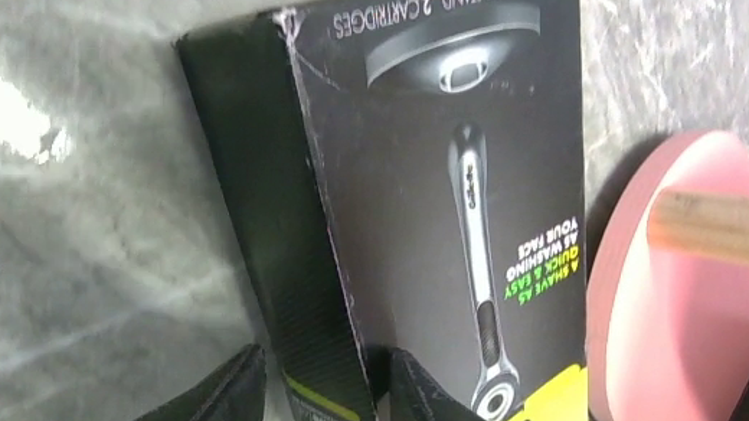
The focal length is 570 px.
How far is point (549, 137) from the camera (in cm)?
16.4
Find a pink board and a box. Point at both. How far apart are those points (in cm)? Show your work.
Pink board: pixel (682, 326), depth: about 33.4 cm
Box: pixel (393, 124), depth: about 12.9 cm
Difference across the image: about 19.8 cm
Depth difference = 33.4 - 12.9 = 20.5 cm
Distance = sqrt(difference across the image^2 + depth difference^2) = sqrt(19.8^2 + 20.5^2) = 28.5 cm
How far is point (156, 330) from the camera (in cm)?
16.1
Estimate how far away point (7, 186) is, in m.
0.130
